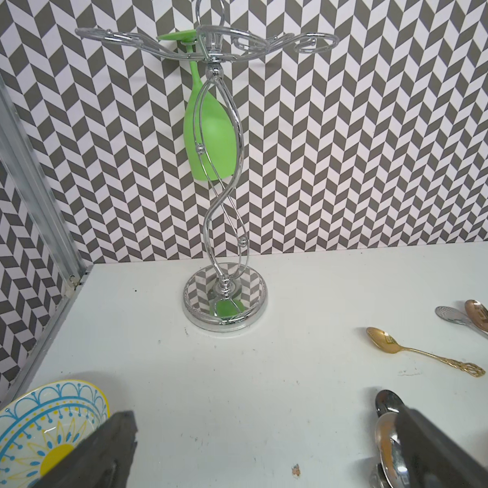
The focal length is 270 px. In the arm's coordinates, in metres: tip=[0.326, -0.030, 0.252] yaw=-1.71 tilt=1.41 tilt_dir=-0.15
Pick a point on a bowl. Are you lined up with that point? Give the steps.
Bowl: pixel (27, 436)
Going straight down, the gripper lands: below the image
Gap right in the image ~ -0.233 m
Gap up in the image ~ 0.085 m
Image right, in the arm's axes = (cos(yaw), sin(yaw)) = (cos(-1.71), sin(-1.71)) = (-0.139, -0.990)
Image up, in the arm's axes = (-sin(yaw), cos(yaw)) = (0.990, -0.139)
Move = gap right * image right + gap up * image up = -0.233 * (-0.139, -0.990) + 0.085 * (0.990, -0.139) = (0.117, 0.219) m
Target = tip + move = (0.326, -0.030) + (0.117, 0.219) = (0.443, 0.189) m
Length of the move = sqrt(0.117**2 + 0.219**2) = 0.248 m
Lined up (within 0.02 m)? 0.248 >= 0.02, so no
